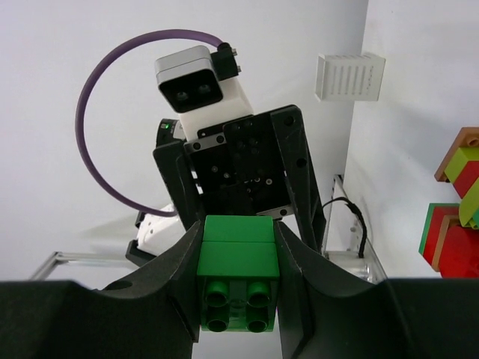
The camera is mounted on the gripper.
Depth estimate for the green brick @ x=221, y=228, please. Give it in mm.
133
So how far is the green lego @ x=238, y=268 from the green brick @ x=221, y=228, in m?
0.025
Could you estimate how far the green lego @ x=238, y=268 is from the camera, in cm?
11.2
